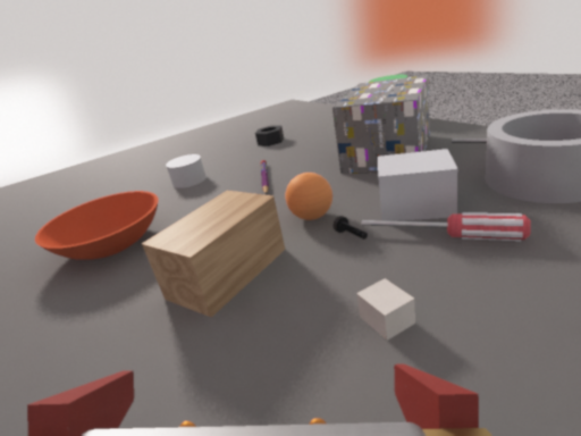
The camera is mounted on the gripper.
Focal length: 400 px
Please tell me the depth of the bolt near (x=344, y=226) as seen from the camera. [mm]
Approximately 325 millimeters.
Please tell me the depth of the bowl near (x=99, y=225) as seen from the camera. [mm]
Approximately 420 millimeters.
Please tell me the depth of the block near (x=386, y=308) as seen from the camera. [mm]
Approximately 218 millimeters.
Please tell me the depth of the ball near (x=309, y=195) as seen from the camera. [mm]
Approximately 338 millimeters.
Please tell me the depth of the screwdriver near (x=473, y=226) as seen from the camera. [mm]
Approximately 283 millimeters.
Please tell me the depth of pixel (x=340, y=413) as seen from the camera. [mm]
Approximately 187 millimeters.
